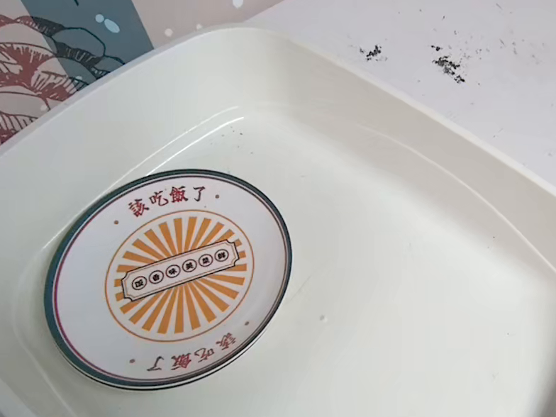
### I need to know if the spot at pixel (389, 96) is closer than 200mm to the camera.
No.

### Compute the depth of the white plastic bin at (408, 415) in camera coordinates. A rough figure will do.
343mm.

### Which one is more in the foreground, the spot at pixel (155, 345) or the spot at pixel (356, 187)?
The spot at pixel (155, 345).

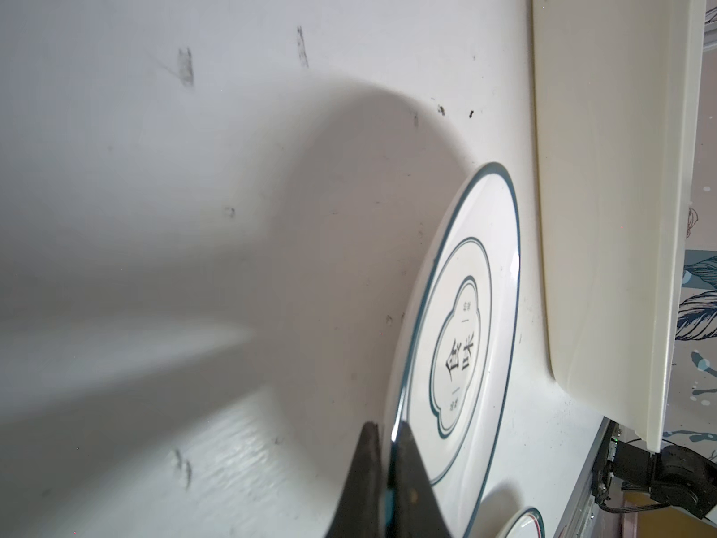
### I need to know if the thin-rimmed plate at (464, 326) is closer than 400mm to the camera.
Yes.

### Compute the depth of the spot at pixel (79, 426) in camera coordinates. A rough figure will do.
77mm.

### Which one is more in the foreground, the spot at pixel (197, 453) or the spot at pixel (559, 420)?
The spot at pixel (197, 453).

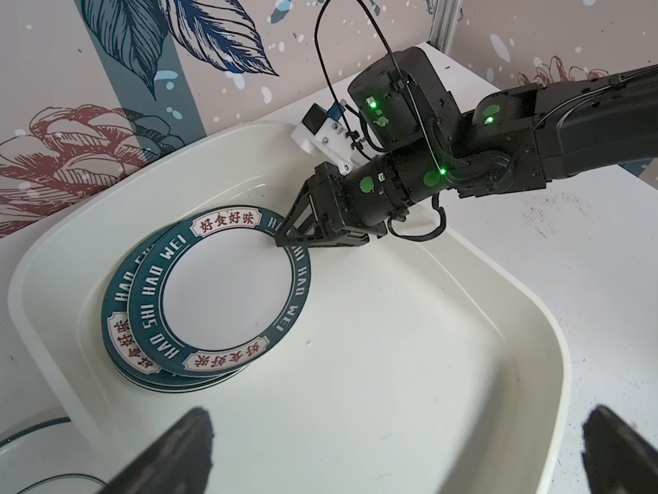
### I need to know if the green plate at (233, 285) is closer than 200mm to the camera.
No.

### Compute the depth of the bin at (442, 404) in camera coordinates. A rough figure will do.
402mm.

### Which one is more in the foreground, the spot at pixel (591, 94) or the spot at pixel (203, 311)?
The spot at pixel (591, 94).

